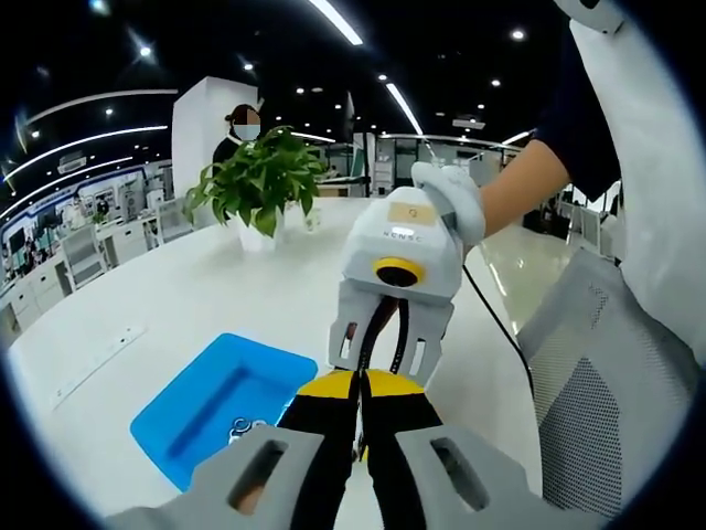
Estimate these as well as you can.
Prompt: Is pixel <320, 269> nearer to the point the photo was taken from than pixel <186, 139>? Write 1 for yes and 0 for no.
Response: 1

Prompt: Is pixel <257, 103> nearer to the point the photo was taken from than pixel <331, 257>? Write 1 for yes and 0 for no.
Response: 0

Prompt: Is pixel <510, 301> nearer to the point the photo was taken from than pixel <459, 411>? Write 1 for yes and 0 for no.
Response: 0

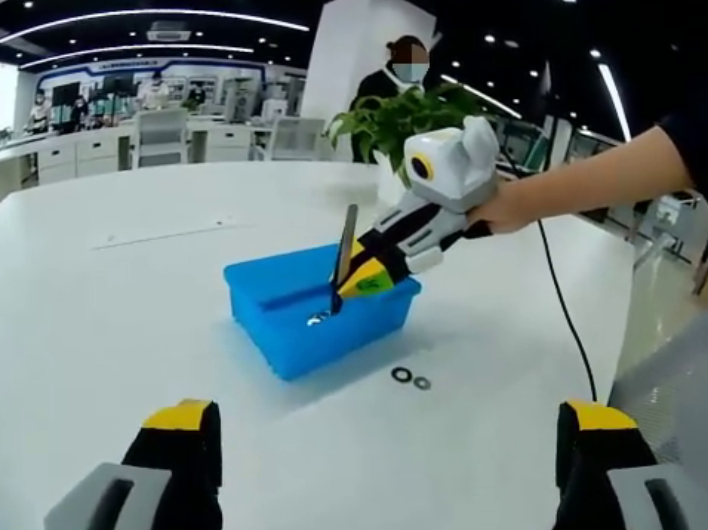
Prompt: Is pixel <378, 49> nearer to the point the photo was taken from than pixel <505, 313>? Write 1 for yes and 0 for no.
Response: 0

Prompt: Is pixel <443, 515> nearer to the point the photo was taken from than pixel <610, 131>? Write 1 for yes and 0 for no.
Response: 1

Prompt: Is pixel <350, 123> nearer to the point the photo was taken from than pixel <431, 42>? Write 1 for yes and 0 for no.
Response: 1

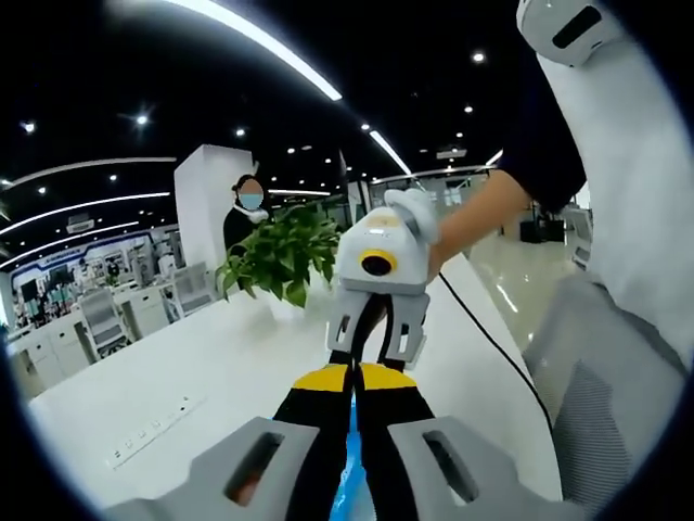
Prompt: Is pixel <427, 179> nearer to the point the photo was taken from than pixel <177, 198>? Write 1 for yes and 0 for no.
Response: 0

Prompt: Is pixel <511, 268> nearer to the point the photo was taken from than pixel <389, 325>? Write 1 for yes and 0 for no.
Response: 0

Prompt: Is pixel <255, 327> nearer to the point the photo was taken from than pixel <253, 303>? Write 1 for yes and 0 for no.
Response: 1

